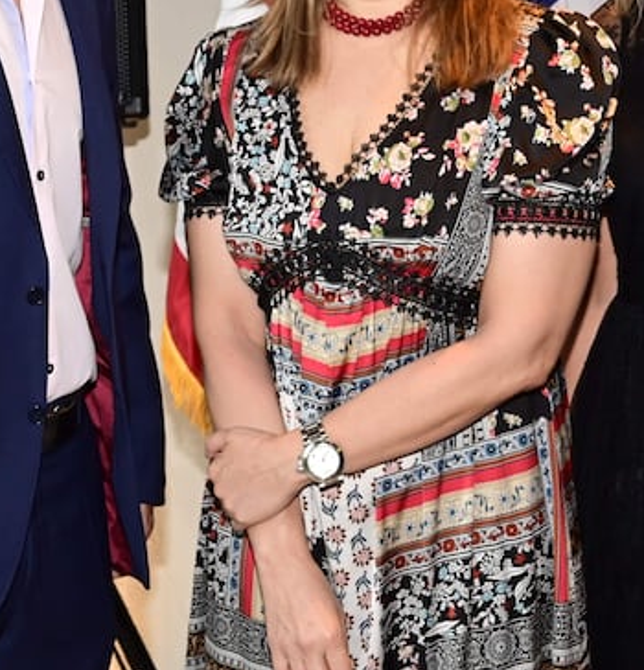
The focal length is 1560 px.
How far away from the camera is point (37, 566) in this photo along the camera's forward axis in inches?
75.9

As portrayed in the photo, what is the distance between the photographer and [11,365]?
1.78 meters

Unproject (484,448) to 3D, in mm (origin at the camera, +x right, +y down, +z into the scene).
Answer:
(190, 132, 1823)

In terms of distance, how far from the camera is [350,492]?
1809mm

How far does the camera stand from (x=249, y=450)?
1.83 metres

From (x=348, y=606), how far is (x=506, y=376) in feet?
1.06

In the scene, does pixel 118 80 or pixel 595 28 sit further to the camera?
pixel 118 80

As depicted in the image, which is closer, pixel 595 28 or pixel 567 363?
pixel 595 28

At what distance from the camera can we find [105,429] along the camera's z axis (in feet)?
6.70

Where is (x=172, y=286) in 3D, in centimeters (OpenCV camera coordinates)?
(-29, -9, 297)

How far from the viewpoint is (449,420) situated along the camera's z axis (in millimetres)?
1767

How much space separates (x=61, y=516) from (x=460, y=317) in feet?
1.84

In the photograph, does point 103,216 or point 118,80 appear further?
point 118,80

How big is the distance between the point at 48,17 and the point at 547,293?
2.33 ft

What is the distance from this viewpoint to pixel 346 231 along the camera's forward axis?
5.87 feet

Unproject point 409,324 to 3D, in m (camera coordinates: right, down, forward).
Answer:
(0.10, -0.01, 1.81)

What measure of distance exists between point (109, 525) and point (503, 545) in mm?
567

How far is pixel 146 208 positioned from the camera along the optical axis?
11.6ft

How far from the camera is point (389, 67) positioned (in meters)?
1.83

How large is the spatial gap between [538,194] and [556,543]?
0.42 meters

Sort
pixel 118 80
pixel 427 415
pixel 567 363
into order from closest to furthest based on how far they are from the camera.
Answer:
pixel 427 415 → pixel 567 363 → pixel 118 80

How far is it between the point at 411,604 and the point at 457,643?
69 mm

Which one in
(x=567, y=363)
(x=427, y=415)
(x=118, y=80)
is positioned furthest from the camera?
(x=118, y=80)
